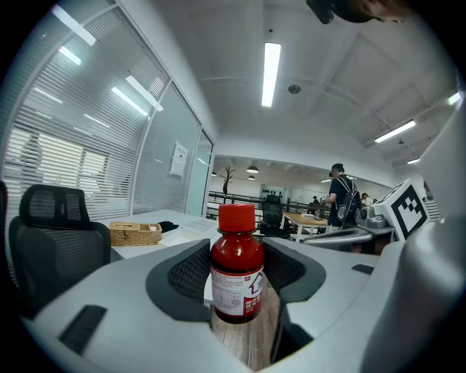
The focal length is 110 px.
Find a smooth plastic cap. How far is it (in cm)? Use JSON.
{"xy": [237, 217], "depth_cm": 7.7}
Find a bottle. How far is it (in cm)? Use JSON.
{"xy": [237, 267], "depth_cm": 7.0}
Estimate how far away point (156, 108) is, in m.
0.884
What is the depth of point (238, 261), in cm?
7.1
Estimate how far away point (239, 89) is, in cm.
209.8
